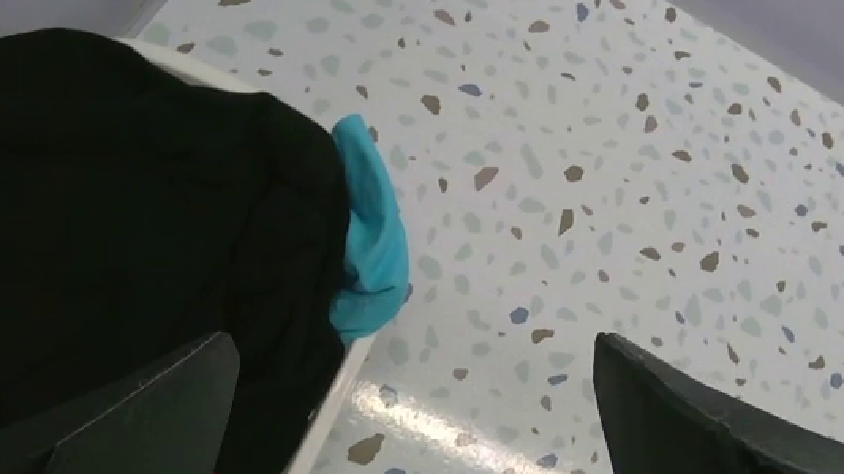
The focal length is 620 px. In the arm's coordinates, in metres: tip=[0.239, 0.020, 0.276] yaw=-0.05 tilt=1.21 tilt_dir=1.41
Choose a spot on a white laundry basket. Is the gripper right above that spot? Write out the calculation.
White laundry basket: at (310, 447)
Spot straight below the gripper: (329, 416)
Offset right in the image ≈ -0.008 m
Offset up in the image ≈ -0.014 m
Image right, in the arm's axes = (cos(yaw), sin(yaw)) = (cos(-0.05), sin(-0.05)) = (0.999, -0.050)
Image up, in the arm's axes = (-sin(yaw), cos(yaw)) = (0.050, 0.999)
Move = offset right · image right + offset up · image up = -0.008 · (0.999, -0.050) + (-0.014) · (0.050, 0.999) = (-0.009, -0.014) m
Target = tip + move = (0.239, 0.020) + (-0.009, -0.014) = (0.230, 0.006) m
Distance to move = √((-0.009)² + (-0.014)²) = 0.017 m
Lined up (within 0.02 m)? 0.017 < 0.02, so yes
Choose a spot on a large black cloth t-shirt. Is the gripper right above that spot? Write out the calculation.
Large black cloth t-shirt: at (89, 210)
Spot straight below the gripper: (329, 416)
Offset right in the image ≈ -0.122 m
Offset up in the image ≈ 0.090 m
Image right, in the arm's axes = (cos(yaw), sin(yaw)) = (cos(-0.05), sin(-0.05)) = (0.999, -0.050)
Image up, in the arm's axes = (-sin(yaw), cos(yaw)) = (0.050, 0.999)
Move = offset right · image right + offset up · image up = -0.122 · (0.999, -0.050) + 0.090 · (0.050, 0.999) = (-0.117, 0.096) m
Target = tip + move = (0.239, 0.020) + (-0.117, 0.096) = (0.122, 0.116) m
Distance to move = √((-0.117)² + 0.096²) = 0.151 m
Lined up (within 0.02 m)? 0.151 ≥ 0.02, so no
